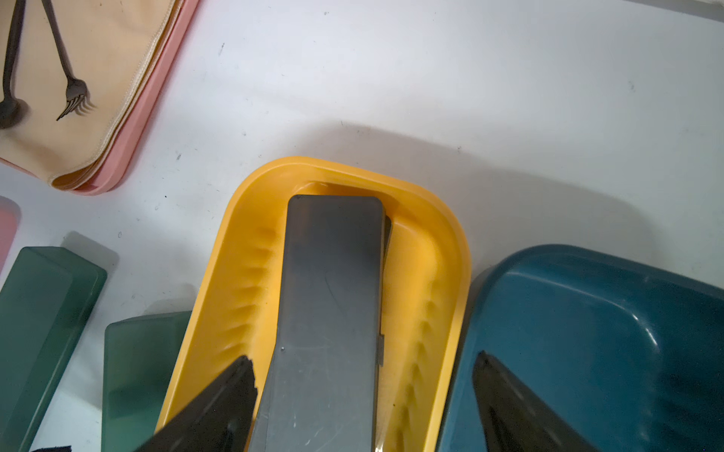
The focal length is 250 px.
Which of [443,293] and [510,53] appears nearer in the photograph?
[443,293]

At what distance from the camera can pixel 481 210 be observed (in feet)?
0.705

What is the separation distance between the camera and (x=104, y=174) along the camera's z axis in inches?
9.80

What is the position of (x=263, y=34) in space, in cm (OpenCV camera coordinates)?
(-10.2, -18.3, 26.2)

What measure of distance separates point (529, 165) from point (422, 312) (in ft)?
0.485

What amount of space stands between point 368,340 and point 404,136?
6.44 inches

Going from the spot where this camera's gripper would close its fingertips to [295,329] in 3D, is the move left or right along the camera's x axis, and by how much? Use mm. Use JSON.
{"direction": "left", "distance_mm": 43}

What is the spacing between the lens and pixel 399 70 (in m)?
0.240

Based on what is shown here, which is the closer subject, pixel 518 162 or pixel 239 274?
pixel 239 274

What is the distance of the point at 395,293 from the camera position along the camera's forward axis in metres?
0.209

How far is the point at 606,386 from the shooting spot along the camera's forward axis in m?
0.185

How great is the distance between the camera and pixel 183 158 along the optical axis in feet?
0.827

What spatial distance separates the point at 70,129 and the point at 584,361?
0.509 metres

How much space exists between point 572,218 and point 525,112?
0.093 meters

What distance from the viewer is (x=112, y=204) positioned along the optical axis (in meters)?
0.254

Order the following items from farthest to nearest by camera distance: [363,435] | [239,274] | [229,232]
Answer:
[239,274] → [229,232] → [363,435]

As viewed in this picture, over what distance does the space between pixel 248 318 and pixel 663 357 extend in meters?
0.312

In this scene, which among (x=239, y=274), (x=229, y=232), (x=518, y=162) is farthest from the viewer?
(x=518, y=162)

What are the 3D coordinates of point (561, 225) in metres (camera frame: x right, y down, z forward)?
(0.162, 0.001, 0.207)

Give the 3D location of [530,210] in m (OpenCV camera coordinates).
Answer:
(0.140, -0.011, 0.211)

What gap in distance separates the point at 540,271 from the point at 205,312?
0.776 ft

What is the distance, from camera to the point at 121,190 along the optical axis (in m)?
0.255

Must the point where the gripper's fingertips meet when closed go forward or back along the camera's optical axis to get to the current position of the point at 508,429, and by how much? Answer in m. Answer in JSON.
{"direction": "back", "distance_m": 0.018}

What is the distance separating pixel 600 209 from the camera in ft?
0.674

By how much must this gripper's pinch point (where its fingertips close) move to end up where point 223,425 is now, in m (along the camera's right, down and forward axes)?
(-0.046, 0.010, -0.014)

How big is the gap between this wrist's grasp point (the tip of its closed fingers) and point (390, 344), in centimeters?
11.8
